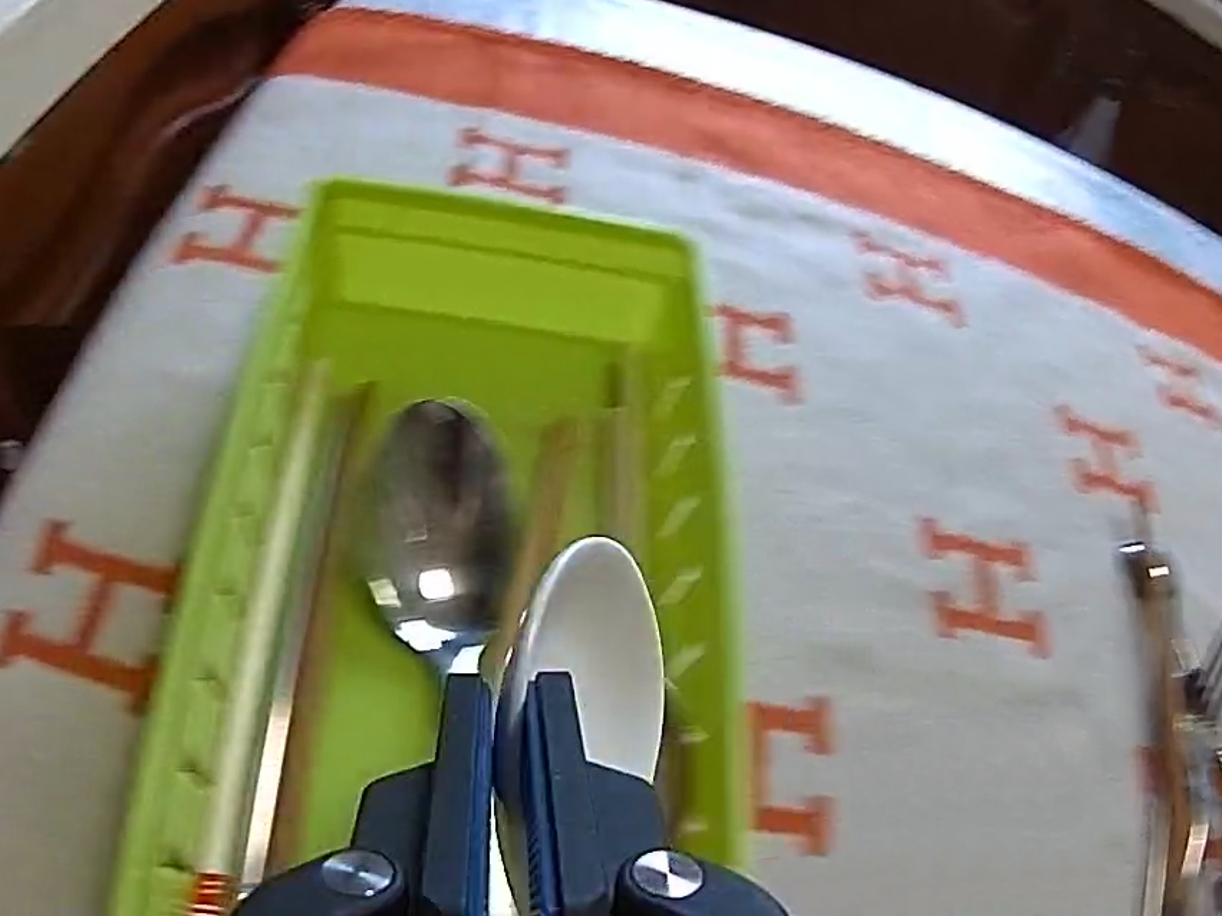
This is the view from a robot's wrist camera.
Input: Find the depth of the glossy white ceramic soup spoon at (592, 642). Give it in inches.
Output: 6.1
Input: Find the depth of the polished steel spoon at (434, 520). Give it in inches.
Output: 8.6
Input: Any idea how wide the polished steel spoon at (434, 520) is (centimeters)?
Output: 3.9
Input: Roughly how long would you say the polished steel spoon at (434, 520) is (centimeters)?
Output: 6.6
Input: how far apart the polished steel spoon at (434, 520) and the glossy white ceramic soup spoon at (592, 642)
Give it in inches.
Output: 2.9
